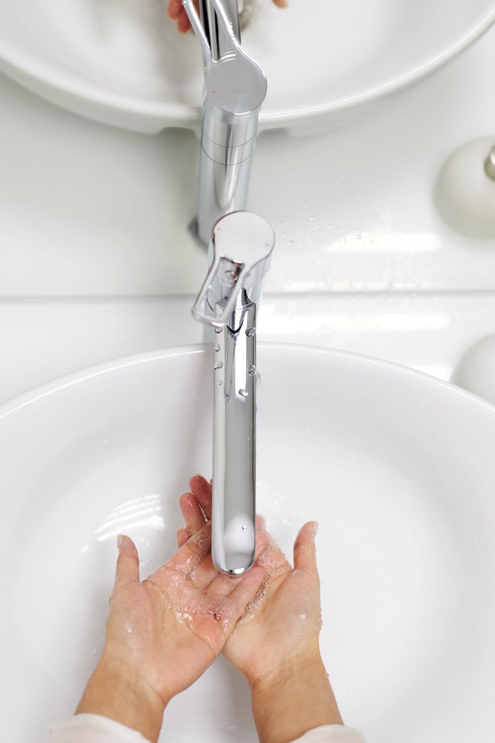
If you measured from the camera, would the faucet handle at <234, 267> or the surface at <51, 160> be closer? the faucet handle at <234, 267>
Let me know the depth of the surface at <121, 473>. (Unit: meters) about 0.750m
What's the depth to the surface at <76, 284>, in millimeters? about 815mm
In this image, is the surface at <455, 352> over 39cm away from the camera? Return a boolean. true
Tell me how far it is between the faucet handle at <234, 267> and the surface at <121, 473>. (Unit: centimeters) about 19.3cm
